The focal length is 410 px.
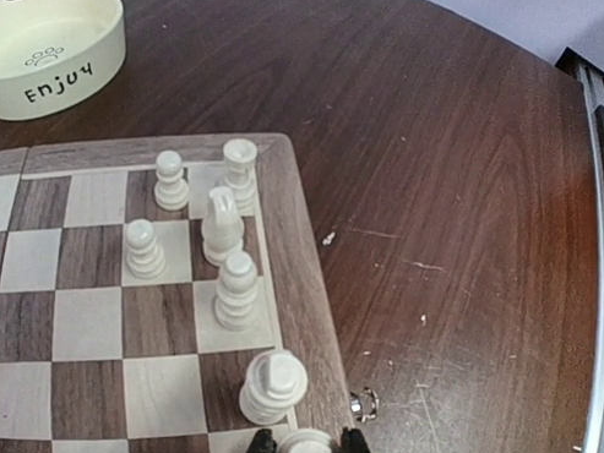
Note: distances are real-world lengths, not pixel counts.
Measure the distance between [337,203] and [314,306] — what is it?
7.9cm

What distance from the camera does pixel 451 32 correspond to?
0.38 m

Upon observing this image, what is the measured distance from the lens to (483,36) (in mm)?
397

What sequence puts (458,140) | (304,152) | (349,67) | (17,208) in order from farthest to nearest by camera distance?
(349,67) → (458,140) → (304,152) → (17,208)

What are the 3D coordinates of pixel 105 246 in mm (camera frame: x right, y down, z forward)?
(-85, 8, 165)

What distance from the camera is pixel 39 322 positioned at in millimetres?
141

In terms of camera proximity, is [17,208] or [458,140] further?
[458,140]

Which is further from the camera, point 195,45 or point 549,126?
point 549,126

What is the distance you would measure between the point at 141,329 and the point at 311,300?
7.0cm

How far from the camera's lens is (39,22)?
26.9cm

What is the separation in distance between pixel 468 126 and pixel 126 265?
0.26 meters

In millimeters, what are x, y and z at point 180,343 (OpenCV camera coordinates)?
(-47, 45, 149)

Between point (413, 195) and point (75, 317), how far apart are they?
7.66 inches

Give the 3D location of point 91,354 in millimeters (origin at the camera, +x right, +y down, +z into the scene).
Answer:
(-81, 49, 139)

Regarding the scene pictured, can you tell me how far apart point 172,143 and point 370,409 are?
158 millimetres

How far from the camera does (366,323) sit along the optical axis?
194 mm

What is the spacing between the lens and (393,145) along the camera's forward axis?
265mm

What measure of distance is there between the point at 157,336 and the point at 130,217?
2.25 inches

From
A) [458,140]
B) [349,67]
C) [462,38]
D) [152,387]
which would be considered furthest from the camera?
[462,38]

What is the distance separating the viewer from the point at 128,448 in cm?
12.4

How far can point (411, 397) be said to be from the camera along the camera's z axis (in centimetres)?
17.6

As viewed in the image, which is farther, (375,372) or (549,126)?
(549,126)

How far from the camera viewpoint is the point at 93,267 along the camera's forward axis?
0.16 meters
